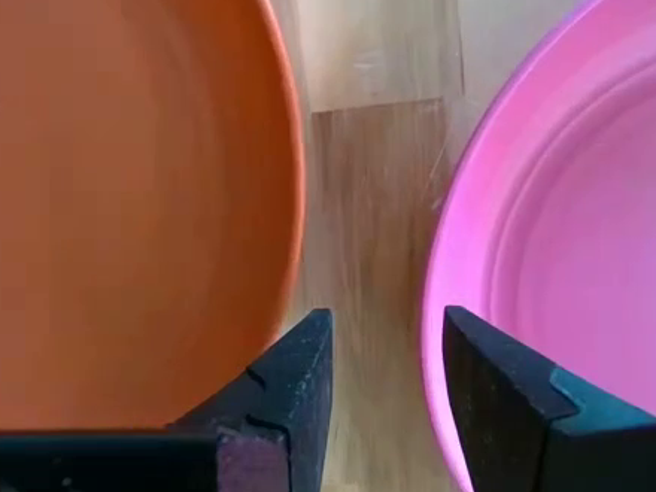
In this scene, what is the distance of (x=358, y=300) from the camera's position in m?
0.147

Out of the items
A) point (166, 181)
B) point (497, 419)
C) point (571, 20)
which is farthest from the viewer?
point (166, 181)

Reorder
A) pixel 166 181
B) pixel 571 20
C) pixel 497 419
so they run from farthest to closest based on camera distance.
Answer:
pixel 166 181, pixel 571 20, pixel 497 419

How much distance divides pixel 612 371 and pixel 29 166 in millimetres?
184

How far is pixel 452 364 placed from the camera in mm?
93

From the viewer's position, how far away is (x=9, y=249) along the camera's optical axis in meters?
0.141

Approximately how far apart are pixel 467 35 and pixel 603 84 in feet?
0.128

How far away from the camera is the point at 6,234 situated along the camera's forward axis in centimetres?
14.0

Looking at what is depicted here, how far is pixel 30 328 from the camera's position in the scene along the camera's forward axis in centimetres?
14.6

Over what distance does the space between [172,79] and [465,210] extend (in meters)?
0.086

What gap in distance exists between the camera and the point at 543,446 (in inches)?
2.44

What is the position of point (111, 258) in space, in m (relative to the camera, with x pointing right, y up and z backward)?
(-0.062, -0.004, -0.141)

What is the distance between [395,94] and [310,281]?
5.9 cm

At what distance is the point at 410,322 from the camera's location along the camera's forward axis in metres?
0.149

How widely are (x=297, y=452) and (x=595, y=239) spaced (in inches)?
4.67

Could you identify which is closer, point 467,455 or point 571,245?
point 467,455

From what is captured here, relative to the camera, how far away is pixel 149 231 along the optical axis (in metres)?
0.139

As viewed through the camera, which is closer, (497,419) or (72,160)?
(497,419)

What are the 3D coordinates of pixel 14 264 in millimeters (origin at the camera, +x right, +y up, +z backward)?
(-90, -5, -142)

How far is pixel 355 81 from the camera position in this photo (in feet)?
0.440

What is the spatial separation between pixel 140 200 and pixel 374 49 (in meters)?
0.077

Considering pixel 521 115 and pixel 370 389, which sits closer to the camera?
pixel 521 115

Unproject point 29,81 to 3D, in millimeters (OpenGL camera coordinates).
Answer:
(-80, 44, -132)
